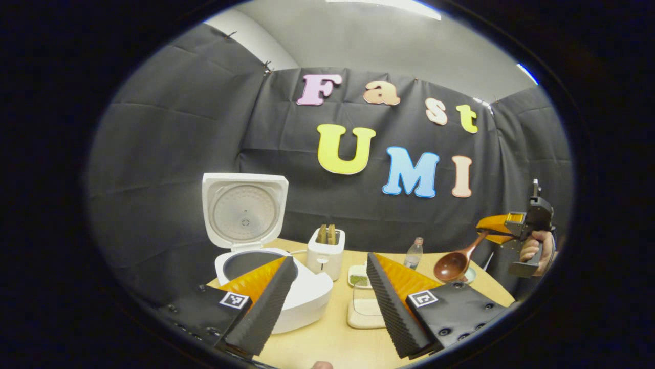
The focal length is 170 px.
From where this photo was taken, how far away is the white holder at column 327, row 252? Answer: Estimated at 55.7 centimeters.
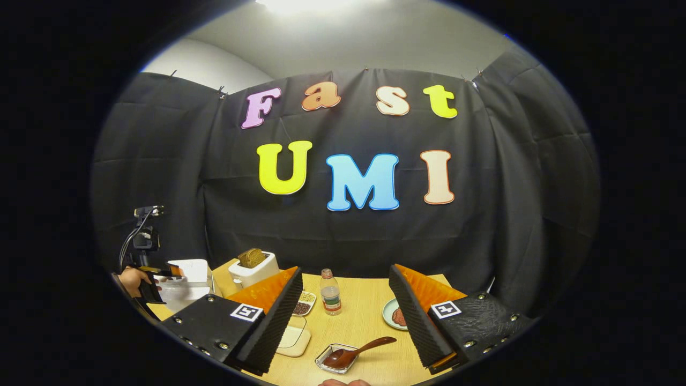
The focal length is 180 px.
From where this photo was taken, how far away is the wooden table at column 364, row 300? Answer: Estimated at 51.4 centimeters.
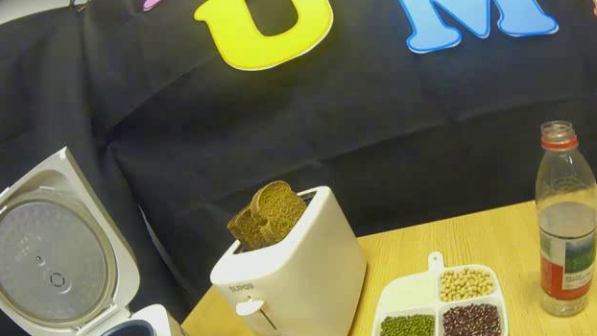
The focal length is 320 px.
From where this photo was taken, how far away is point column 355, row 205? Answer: Estimated at 67.1 centimeters.
